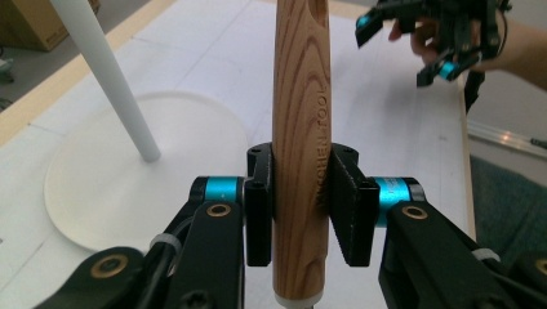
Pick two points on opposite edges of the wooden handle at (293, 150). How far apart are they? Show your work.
Real span ~ 1.7 cm
Edges: (272, 150), (329, 150)
Span in pixels = 329 - 272 = 57 px
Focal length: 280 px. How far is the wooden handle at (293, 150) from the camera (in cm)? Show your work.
Distance = focal length * real span / span in pixels = 280 * 1.7 / 57 = 8.4 cm
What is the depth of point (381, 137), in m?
0.342
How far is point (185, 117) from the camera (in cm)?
33.5
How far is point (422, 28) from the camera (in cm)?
33.3
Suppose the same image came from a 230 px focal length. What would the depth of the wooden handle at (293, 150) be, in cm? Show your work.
Distance = focal length * real span / span in pixels = 230 * 1.7 / 57 = 6.9 cm
